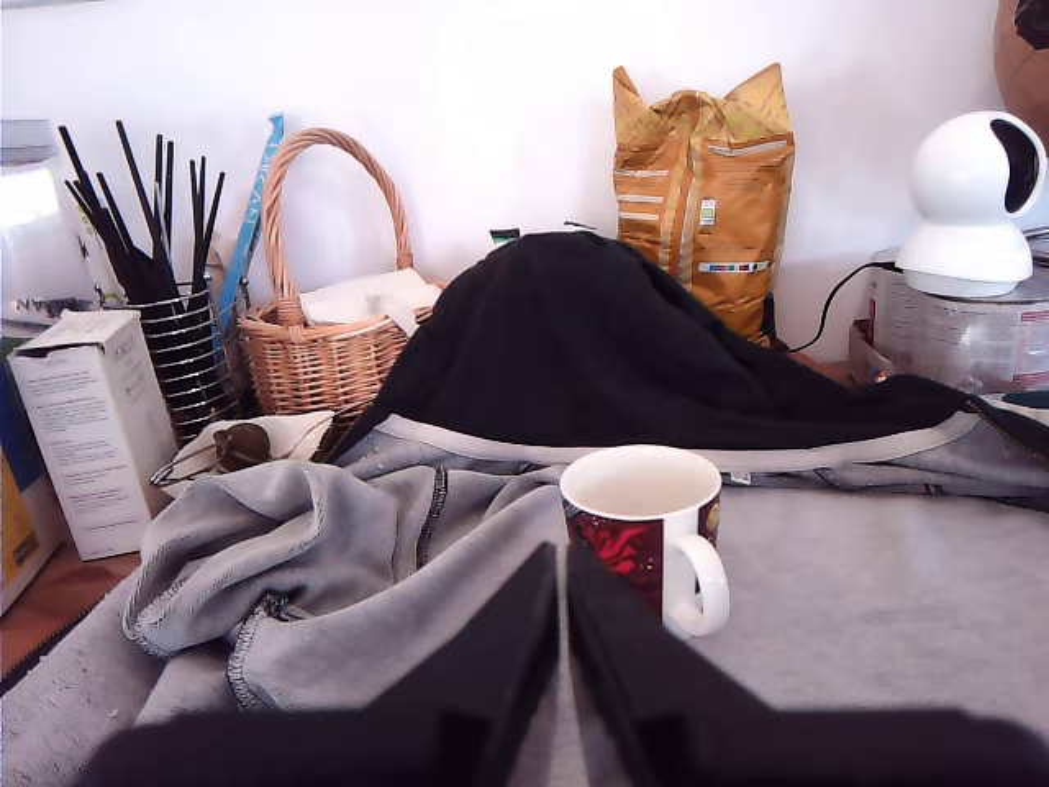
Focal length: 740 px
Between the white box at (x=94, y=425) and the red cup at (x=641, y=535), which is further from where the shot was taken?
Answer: white box
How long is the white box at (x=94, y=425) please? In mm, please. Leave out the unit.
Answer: 177
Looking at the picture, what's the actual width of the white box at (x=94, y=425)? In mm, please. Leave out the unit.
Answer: 98
